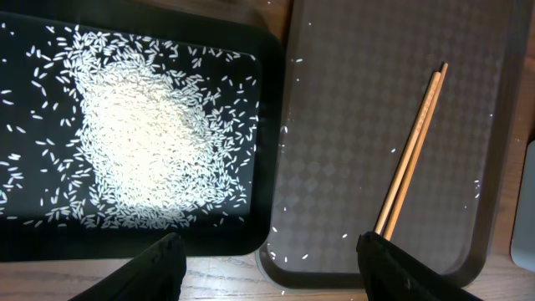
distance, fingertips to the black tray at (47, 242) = 21 centimetres
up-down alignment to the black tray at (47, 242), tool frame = down: 8 centimetres
